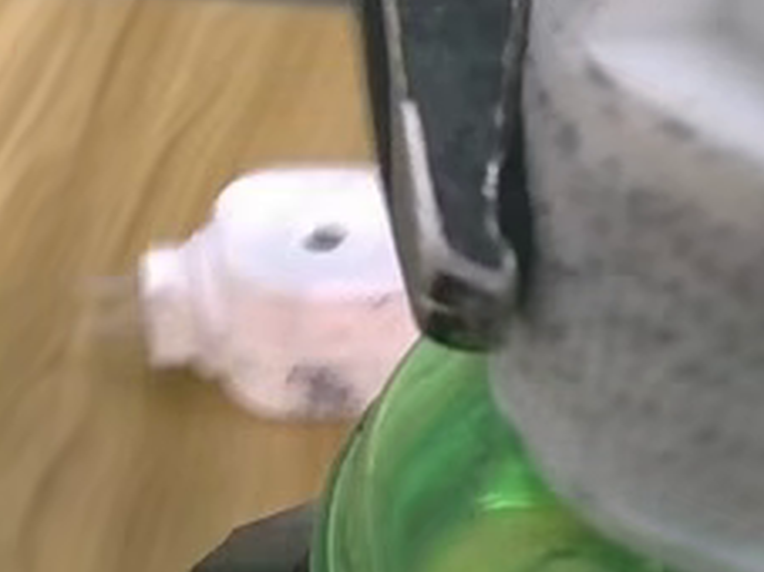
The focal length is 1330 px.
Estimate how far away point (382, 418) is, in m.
0.068
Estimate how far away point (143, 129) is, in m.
0.430
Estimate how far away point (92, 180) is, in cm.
40.6
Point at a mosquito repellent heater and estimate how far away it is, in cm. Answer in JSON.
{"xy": [291, 287], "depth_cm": 32.5}
